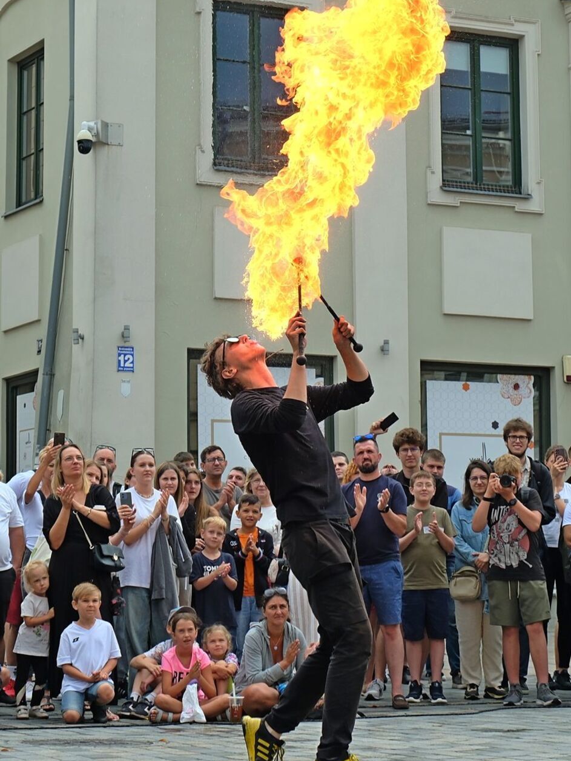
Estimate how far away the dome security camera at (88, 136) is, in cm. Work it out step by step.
Endpoints: (87, 122), (86, 155)
True size ≈ 33.1 cm
Size in pixels = √((87 - 86)² + (155 - 122)²) = 33 px
Focal length ≈ 1660 px
Depth = focal length × true size / size in pixels = 1660 × 33.1 / 33 = 1665.0 cm
